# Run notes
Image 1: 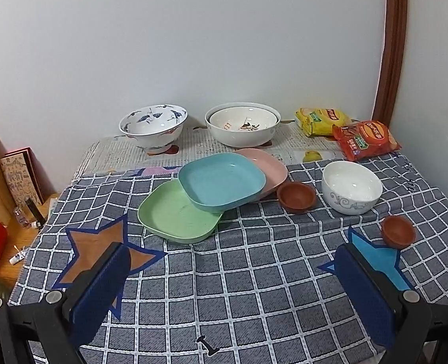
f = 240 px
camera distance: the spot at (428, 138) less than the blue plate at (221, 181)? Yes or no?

no

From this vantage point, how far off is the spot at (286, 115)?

approx. 74.4 centimeters

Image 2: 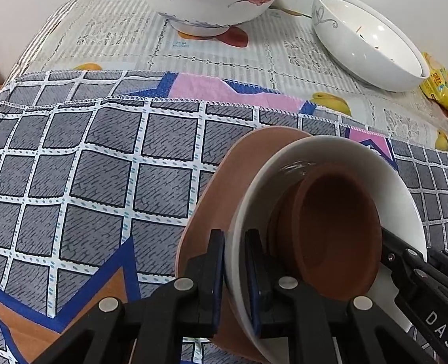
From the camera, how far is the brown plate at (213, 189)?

approx. 13.3 centimeters

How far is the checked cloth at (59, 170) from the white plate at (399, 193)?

approx. 22.1 centimeters

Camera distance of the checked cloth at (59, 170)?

approx. 13.9 centimeters

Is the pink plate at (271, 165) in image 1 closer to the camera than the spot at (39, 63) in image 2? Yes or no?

no

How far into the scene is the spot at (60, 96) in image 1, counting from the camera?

approx. 59.9 centimeters

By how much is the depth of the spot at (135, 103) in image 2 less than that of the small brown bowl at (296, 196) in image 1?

27.8 centimeters

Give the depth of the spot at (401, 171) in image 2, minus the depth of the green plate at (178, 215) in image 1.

-21.1 centimeters

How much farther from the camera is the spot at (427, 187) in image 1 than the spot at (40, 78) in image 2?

25.9 centimeters

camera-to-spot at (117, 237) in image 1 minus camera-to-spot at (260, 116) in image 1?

approx. -29.6 centimeters

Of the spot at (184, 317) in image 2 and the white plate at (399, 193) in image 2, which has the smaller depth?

the spot at (184, 317) in image 2

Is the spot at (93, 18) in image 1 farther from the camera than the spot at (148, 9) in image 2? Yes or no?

yes

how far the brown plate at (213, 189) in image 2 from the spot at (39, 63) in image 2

approx. 24.4 centimeters

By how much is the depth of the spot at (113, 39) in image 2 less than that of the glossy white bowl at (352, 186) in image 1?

22.9 centimeters

